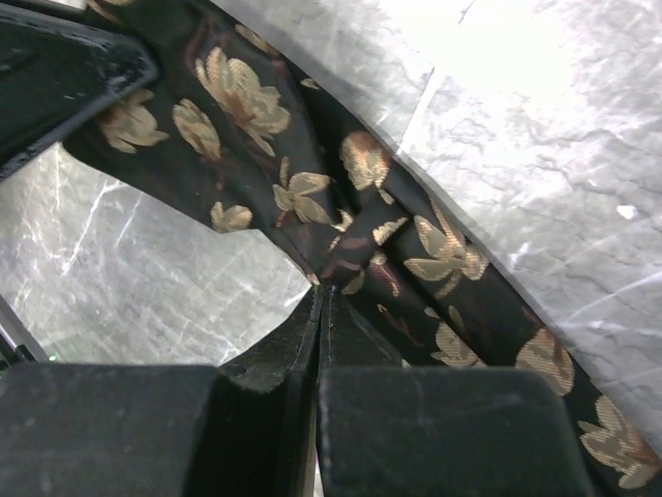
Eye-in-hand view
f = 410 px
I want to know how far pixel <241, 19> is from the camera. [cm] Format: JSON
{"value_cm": 16.8}
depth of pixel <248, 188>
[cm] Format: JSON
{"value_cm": 16.2}
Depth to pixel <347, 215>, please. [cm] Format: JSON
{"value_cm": 14.5}
